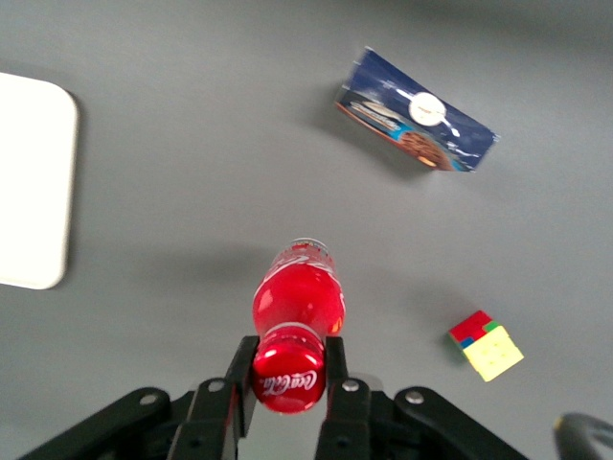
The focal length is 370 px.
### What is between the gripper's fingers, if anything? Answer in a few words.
a red Coca-Cola bottle

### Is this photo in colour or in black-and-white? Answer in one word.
Colour

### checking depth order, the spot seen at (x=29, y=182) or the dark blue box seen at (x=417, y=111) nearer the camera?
The dark blue box is the nearer one.

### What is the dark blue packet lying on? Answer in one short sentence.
The dark blue packet is lying on a plain grey surface.

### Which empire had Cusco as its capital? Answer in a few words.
the Inca Empire

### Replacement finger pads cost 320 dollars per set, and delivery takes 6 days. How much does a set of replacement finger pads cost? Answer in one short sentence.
A set of replacement finger pads costs 320 dollars.

